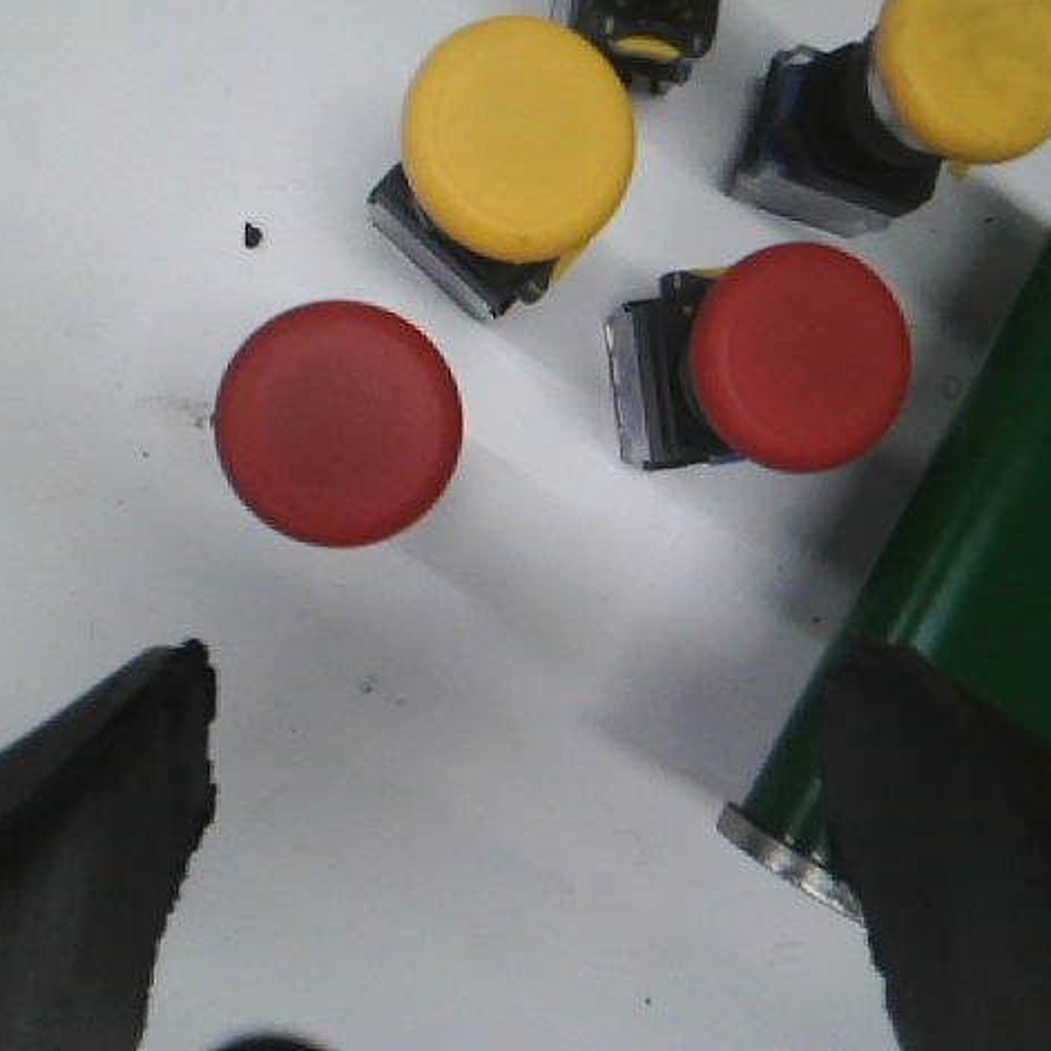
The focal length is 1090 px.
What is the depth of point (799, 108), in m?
0.23
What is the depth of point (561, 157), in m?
0.17
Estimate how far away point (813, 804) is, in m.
0.19
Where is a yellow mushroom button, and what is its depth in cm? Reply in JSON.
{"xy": [516, 130], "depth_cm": 17.4}
